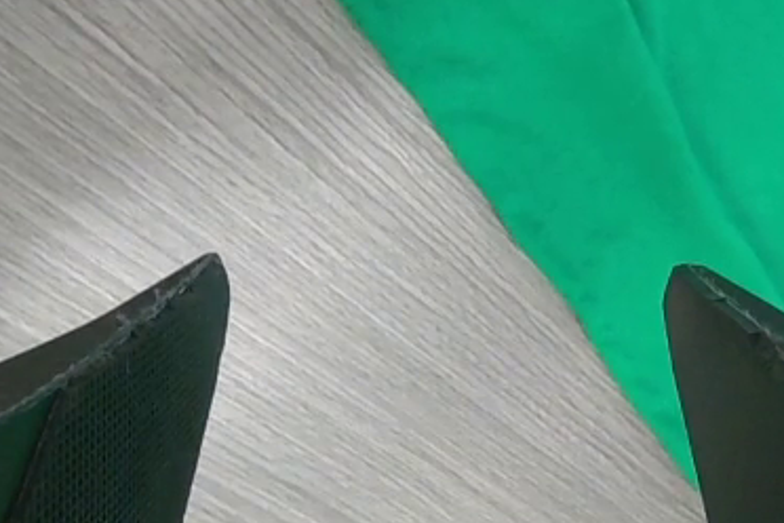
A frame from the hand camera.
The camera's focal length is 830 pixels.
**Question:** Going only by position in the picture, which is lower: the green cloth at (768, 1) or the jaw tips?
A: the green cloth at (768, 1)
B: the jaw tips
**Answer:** B

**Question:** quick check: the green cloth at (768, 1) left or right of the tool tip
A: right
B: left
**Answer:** A

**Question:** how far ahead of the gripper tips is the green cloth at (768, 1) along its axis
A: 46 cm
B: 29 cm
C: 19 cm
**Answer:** C

